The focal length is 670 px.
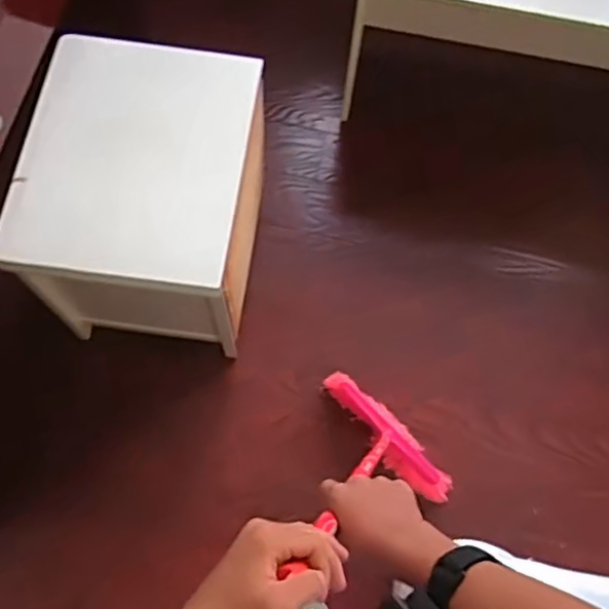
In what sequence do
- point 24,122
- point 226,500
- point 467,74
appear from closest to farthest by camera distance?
point 24,122, point 226,500, point 467,74

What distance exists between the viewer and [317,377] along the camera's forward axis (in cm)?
154.0

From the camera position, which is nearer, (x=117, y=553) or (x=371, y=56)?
(x=117, y=553)

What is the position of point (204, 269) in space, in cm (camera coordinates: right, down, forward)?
(-16.0, -5.7, 108.3)

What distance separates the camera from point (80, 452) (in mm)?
1422

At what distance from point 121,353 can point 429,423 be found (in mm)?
708

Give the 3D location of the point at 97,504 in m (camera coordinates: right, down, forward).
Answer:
(-0.429, 0.413, 1.409)

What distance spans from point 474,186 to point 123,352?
96.7cm

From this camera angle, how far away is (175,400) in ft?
4.710

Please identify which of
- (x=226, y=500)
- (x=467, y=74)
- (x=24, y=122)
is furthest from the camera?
(x=467, y=74)

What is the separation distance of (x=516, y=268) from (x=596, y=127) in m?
0.390

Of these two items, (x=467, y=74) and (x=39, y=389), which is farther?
(x=467, y=74)

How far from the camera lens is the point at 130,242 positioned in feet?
3.641

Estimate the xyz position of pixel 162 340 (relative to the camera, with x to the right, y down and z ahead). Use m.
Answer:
(-0.306, 0.077, 1.456)

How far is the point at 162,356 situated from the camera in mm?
1447

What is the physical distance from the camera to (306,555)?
1.626ft

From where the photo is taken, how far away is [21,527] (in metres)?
1.375

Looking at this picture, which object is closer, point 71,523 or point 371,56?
point 71,523

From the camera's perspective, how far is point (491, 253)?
1.635m

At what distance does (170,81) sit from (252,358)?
24.85 inches

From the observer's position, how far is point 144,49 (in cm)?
121.7

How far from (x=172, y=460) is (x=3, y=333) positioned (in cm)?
43.7

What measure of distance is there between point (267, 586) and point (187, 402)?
0.990m
